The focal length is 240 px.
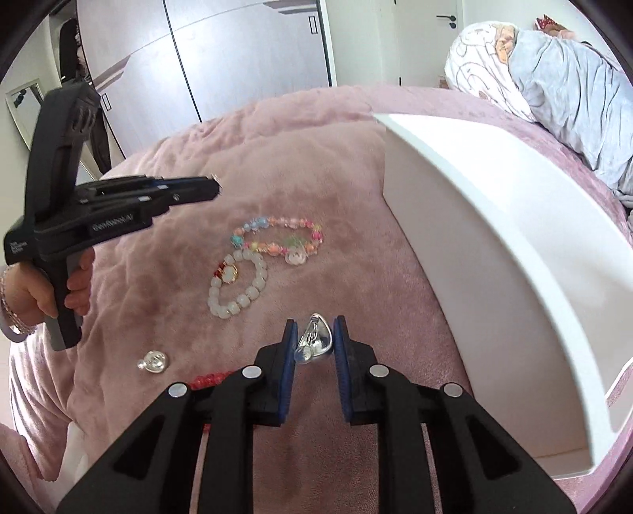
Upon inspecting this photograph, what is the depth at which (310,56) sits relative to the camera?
3.797 ft

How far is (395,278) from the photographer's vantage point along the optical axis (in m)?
0.19

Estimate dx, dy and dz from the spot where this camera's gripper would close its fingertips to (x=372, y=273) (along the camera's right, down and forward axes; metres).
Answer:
(0.045, -0.028, 0.064)

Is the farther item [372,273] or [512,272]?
[372,273]

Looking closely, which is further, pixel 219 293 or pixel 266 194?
pixel 266 194

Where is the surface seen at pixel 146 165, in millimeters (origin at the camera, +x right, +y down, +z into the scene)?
(-359, -207, 394)

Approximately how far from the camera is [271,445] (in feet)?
0.40

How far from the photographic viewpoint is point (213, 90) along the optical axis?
3.821 ft

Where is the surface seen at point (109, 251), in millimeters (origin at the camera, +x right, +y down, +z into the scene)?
(-300, -17, 258)

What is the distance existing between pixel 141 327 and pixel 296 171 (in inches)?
9.98

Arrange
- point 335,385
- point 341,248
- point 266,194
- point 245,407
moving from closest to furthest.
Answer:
point 245,407
point 335,385
point 341,248
point 266,194

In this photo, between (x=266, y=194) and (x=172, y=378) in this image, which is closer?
(x=172, y=378)

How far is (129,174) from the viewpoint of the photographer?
38.6cm

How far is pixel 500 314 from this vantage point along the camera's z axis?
8.9 cm

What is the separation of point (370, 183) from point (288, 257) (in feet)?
0.45

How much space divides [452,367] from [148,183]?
272 millimetres

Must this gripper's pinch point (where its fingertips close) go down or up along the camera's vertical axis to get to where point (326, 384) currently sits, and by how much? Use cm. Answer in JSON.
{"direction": "down", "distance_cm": 4.2}

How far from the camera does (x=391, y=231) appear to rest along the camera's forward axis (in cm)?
22.5

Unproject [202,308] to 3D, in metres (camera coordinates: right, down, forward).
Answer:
(-0.101, 0.040, 0.198)

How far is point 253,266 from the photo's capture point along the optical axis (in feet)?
0.71

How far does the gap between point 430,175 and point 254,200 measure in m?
0.20

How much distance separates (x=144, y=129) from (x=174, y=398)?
186.5 cm

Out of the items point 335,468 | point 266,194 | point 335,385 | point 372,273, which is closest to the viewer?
point 335,468

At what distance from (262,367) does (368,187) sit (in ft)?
0.78

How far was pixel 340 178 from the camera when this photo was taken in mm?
274

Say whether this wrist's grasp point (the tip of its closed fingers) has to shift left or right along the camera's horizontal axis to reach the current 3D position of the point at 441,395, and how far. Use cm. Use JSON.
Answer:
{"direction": "right", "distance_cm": 3.8}

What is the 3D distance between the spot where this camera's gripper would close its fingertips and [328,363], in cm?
3.9
